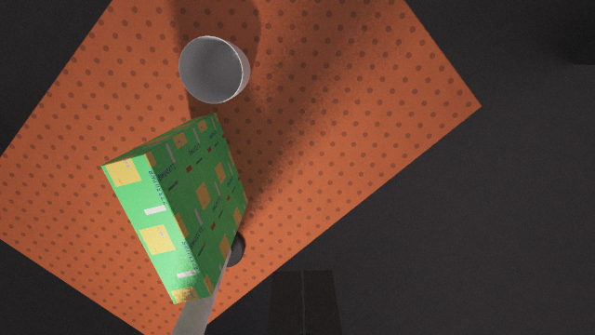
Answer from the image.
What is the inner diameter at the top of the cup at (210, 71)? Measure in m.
About 0.085 metres
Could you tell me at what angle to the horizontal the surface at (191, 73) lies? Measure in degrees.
About 88°
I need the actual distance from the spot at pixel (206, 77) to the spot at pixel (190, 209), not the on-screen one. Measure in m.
About 0.249 metres
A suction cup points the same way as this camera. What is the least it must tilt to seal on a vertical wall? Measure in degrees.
About 70°
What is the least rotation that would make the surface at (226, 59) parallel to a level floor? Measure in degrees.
About 0°
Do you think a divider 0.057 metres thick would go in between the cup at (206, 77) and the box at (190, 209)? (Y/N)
N
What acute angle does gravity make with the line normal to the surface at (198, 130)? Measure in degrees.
About 90°
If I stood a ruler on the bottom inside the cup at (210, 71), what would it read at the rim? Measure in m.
About 0.087 metres
